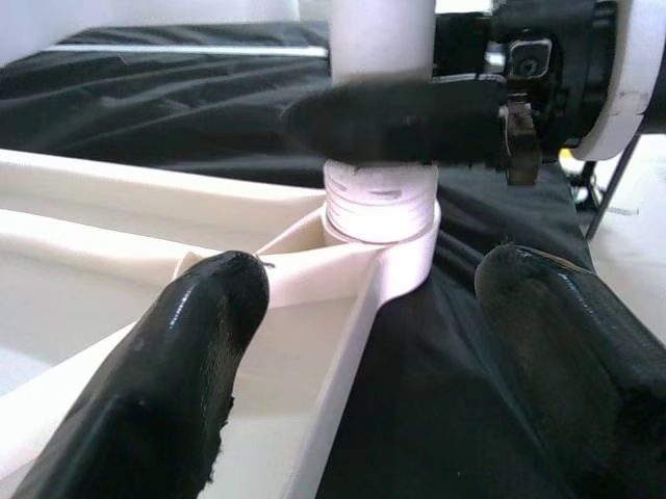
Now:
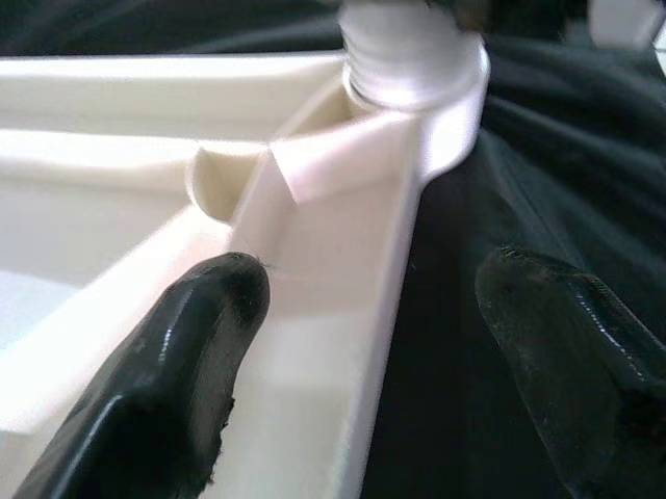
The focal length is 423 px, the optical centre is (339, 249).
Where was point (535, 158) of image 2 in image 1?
hidden
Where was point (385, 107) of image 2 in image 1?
[353, 238]
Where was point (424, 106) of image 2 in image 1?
[386, 241]
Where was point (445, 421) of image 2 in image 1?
out of view
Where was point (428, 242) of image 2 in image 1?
[377, 358]
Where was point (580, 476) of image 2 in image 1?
on the gripper
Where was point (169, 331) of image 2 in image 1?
on the gripper
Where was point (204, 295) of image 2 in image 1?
on the gripper
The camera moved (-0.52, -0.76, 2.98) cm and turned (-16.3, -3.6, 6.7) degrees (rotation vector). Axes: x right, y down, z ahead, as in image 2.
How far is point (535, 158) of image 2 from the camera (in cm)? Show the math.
Match in image 1: hidden, so can't triangulate
Depth ≈ 23.9 cm
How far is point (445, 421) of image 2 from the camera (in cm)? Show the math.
Match in image 1: out of view, so can't triangulate
Depth ≈ 16.2 cm
